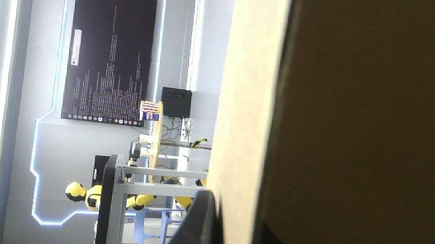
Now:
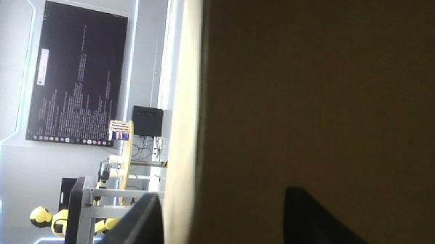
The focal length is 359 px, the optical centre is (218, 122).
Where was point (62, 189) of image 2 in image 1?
[95, 166]
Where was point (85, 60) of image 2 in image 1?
[116, 41]
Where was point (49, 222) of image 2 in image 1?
[83, 196]
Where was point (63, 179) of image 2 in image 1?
[96, 157]
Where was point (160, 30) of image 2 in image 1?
[189, 11]
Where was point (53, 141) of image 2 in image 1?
[86, 120]
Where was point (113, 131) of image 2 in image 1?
[144, 111]
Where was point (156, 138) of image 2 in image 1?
[184, 119]
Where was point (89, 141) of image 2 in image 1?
[120, 121]
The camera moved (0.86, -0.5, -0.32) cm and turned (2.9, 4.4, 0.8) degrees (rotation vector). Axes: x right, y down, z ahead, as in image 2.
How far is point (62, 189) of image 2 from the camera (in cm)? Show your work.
Match in image 1: (95, 166)
Lens distortion: small
With the camera's turn undone = (95, 166) rotated by (-2.9, -4.4, -0.8) degrees = (63, 188)
Shift in x = 63 - 62 = 1 px, too small to triangulate
Estimated depth ~ 518.1 cm
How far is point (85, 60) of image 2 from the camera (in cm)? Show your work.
Match in image 1: (116, 41)
Lens distortion: small
With the camera's turn undone = (116, 41) rotated by (-2.9, -4.4, -0.8) degrees = (86, 60)
Shift in x = 86 - 85 = 1 px, too small to triangulate
Estimated depth ~ 539.7 cm
